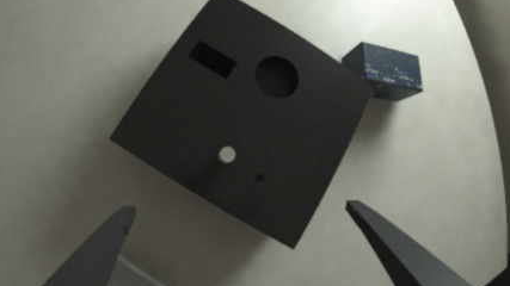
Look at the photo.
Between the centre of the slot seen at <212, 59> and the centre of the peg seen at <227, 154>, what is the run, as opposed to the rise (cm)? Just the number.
8.0

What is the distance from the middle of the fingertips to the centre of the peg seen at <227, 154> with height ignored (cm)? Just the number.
3.3

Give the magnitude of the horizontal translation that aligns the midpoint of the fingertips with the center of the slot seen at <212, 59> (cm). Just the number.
11.2

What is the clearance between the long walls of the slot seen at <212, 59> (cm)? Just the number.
1.8

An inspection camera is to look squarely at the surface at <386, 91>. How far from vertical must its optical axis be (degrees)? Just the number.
90

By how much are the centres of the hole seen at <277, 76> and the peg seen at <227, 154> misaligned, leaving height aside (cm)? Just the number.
7.9

